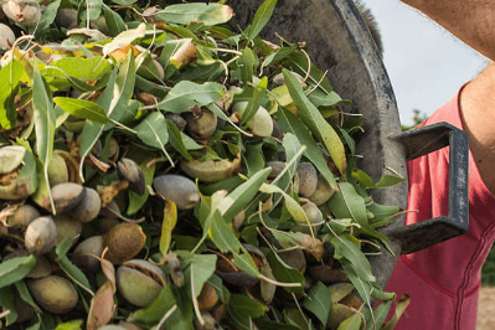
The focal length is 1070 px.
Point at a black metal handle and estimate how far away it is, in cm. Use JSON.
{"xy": [454, 191], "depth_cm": 102.7}
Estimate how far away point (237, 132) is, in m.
0.976
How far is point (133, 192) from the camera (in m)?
0.910
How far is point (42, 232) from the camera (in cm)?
87.0
